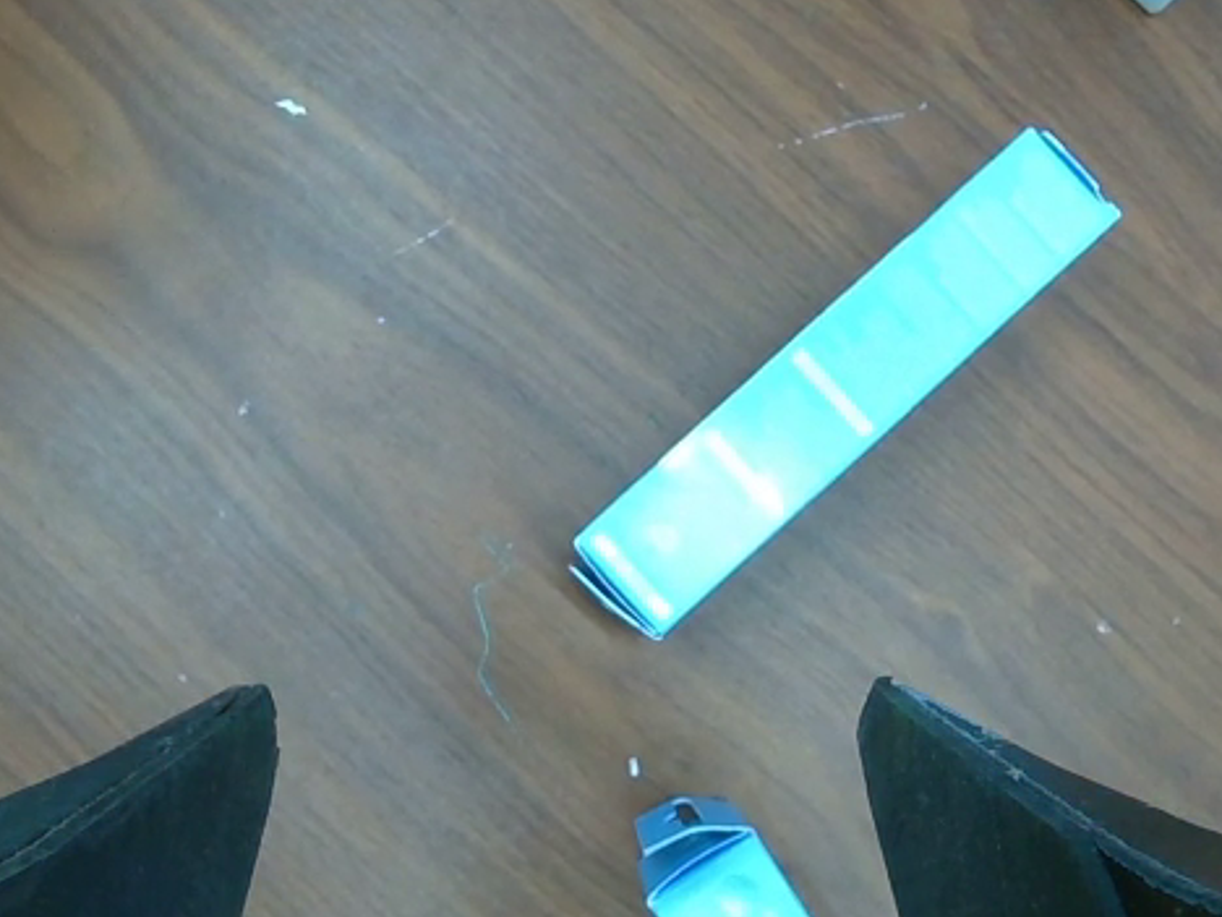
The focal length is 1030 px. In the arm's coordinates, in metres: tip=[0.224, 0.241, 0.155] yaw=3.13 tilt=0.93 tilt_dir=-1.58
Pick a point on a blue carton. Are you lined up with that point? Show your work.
Blue carton: pixel (1027, 215)
Spot straight below the gripper: (571, 672)
Offset right in the picture ≈ 0.115 m
Offset up in the picture ≈ 0.114 m
Picture right, in the arm's axes = (cos(yaw), sin(yaw)) = (cos(3.13), sin(3.13)) = (-1.000, 0.012)
Picture up, in the arm's axes = (-sin(yaw), cos(yaw)) = (-0.012, -1.000)
Move = offset right × picture right + offset up × picture up = 0.115 × (-1.000, 0.012) + 0.114 × (-0.012, -1.000) = (-0.116, -0.113) m
Target = tip + move = (0.224, 0.241) + (-0.116, -0.113) = (0.108, 0.128) m
Length of the move = √((-0.116)² + (-0.113)²) = 0.162 m
Lined up (within 0.02 m)? 0.162 ≥ 0.02, so no
